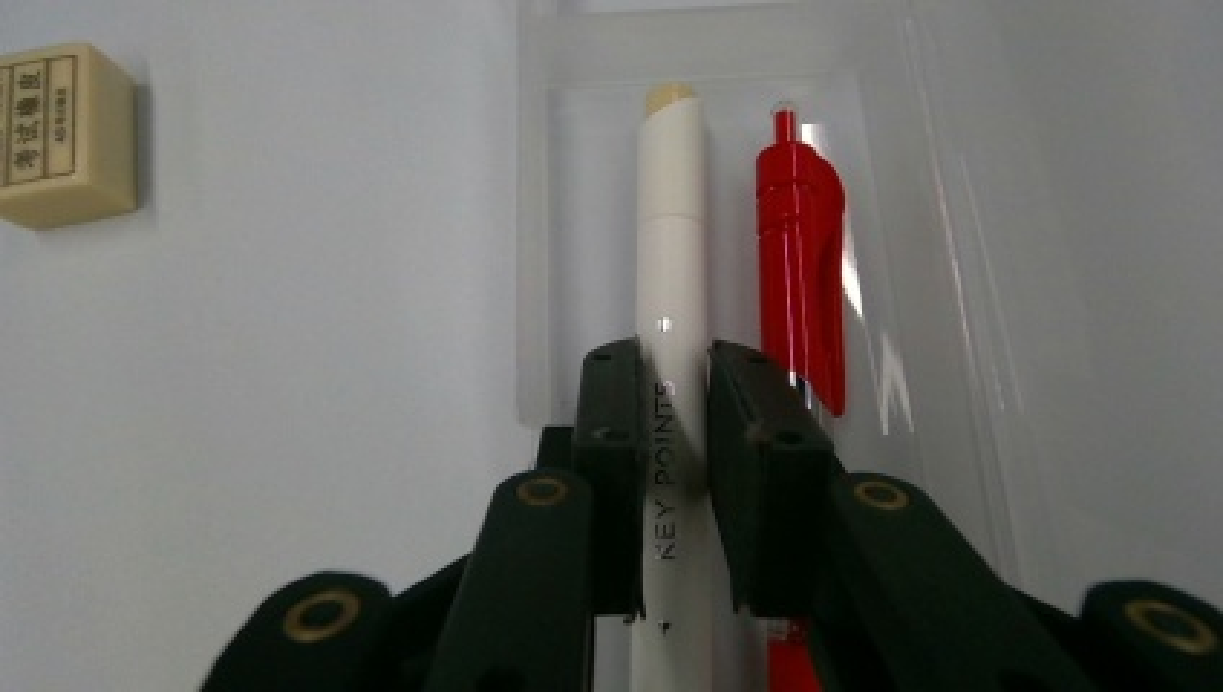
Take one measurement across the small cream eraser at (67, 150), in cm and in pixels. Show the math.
True size ~ 3.6 cm
Edges: (67, 44), (67, 223)
Apparent size = 223 - 44 = 179 px
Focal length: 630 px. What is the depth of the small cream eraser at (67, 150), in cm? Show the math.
Depth = focal length * true size / apparent size = 630 * 3.6 / 179 = 12.7 cm
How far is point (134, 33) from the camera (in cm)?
14.2
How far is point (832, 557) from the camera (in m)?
0.063
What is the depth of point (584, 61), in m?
0.135
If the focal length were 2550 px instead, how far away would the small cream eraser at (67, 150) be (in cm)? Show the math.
Depth = focal length * true size / apparent size = 2550 * 3.6 / 179 = 51.3 cm
